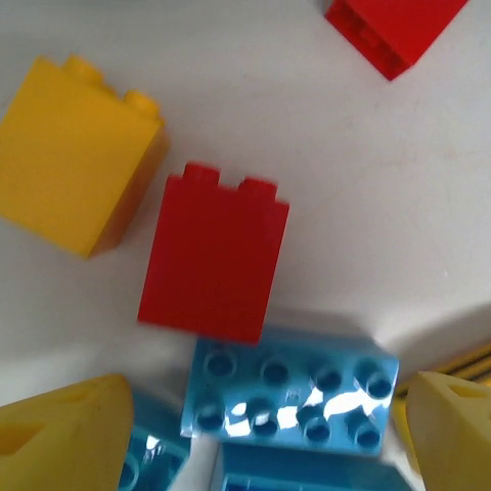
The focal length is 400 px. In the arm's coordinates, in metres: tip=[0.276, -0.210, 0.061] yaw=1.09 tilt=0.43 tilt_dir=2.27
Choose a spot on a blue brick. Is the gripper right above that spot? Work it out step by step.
Blue brick: pixel (287, 389)
Spot straight below the gripper: (255, 362)
Offset right in the picture ≈ 0.010 m
Offset up in the picture ≈ -0.009 m
Picture right, in the arm's axes = (cos(yaw), sin(yaw)) = (cos(1.09), sin(1.09)) = (0.462, 0.887)
Picture up, in the arm's axes = (-sin(yaw), cos(yaw)) = (-0.887, 0.462)
Move = offset right · picture right + offset up · picture up = 0.010 · (0.462, 0.887) + (-0.009) · (-0.887, 0.462) = (0.013, 0.005) m
Goal = tip + move = (0.276, -0.210) + (0.013, 0.005) = (0.289, -0.205) m
Distance to move = √(0.013² + 0.005²) = 0.014 m
Lined up (within 0.02 m)? 0.014 < 0.02, so yes
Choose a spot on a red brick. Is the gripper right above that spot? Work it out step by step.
Red brick: pixel (213, 257)
Spot straight below the gripper: (255, 362)
Offset right in the picture ≈ -0.012 m
Offset up in the picture ≈ 0.031 m
Picture right, in the arm's axes = (cos(yaw), sin(yaw)) = (cos(1.09), sin(1.09)) = (0.462, 0.887)
Picture up, in the arm's axes = (-sin(yaw), cos(yaw)) = (-0.887, 0.462)
Move = offset right · picture right + offset up · picture up = -0.012 · (0.462, 0.887) + 0.031 · (-0.887, 0.462) = (-0.033, 0.004) m
Goal = tip + move = (0.276, -0.210) + (-0.033, 0.004) = (0.243, -0.206) m
Distance to move = √((-0.033)² + 0.004²) = 0.033 m
Lined up (within 0.02 m)? 0.033 ≥ 0.02, so no
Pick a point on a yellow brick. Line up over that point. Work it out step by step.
Yellow brick: pixel (62, 153)
Spot straight below the gripper: (255, 362)
Offset right in the picture ≈ -0.047 m
Offset up in the picture ≈ 0.057 m
Picture right, in the arm's axes = (cos(yaw), sin(yaw)) = (cos(1.09), sin(1.09)) = (0.462, 0.887)
Picture up, in the arm's axes = (-sin(yaw), cos(yaw)) = (-0.887, 0.462)
Move = offset right · picture right + offset up · picture up = -0.047 · (0.462, 0.887) + 0.057 · (-0.887, 0.462) = (-0.072, -0.015) m
Goal = tip + move = (0.276, -0.210) + (-0.072, -0.015) = (0.204, -0.225) m
Distance to move = √((-0.072)² + (-0.015)²) = 0.074 m
Lined up before the move (within 0.02 m)? 0.074 ≥ 0.02, so no
